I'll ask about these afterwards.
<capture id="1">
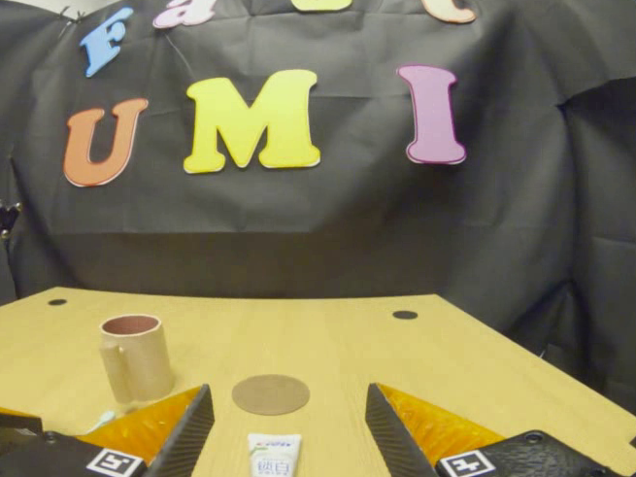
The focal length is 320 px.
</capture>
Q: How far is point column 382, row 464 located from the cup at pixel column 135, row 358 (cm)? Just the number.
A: 26.3
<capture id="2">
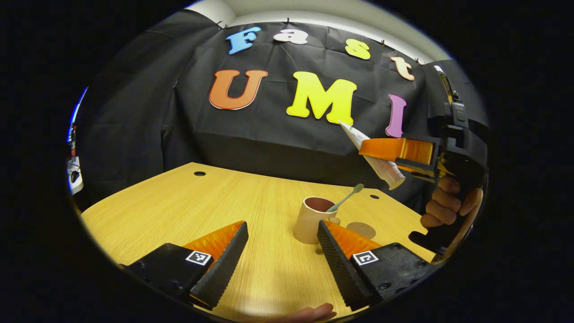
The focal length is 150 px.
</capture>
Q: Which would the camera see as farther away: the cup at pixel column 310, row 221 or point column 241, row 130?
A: point column 241, row 130
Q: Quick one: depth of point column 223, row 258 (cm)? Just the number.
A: 7.3
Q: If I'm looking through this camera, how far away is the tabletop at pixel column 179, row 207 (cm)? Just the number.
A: 26.5
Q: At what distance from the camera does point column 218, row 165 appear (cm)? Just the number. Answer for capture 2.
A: 65.7
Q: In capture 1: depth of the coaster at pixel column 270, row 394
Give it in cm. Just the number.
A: 30.7
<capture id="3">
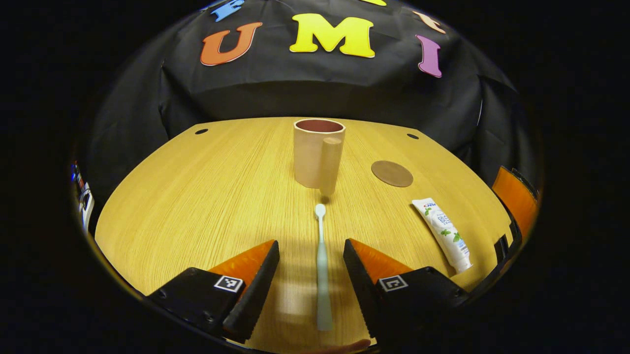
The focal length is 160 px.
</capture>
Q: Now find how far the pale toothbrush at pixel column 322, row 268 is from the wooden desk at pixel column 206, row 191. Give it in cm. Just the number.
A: 21.1
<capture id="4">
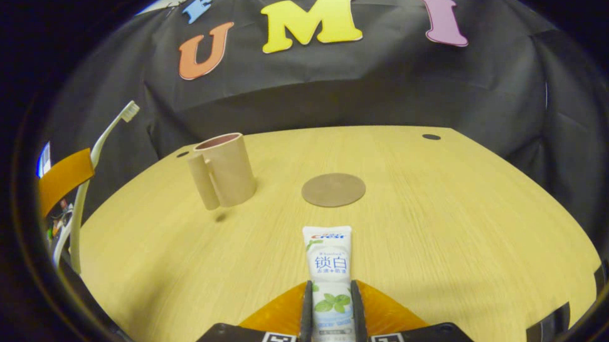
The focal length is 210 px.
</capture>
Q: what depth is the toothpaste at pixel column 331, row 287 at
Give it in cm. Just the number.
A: 11.1
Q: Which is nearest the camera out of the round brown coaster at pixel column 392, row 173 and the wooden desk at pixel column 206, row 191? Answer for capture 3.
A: wooden desk
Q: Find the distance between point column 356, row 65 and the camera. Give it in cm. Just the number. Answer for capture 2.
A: 56.7
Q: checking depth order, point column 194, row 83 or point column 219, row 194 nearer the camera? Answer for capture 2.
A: point column 219, row 194
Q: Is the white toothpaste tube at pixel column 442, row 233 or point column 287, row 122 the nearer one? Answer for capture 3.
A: white toothpaste tube at pixel column 442, row 233
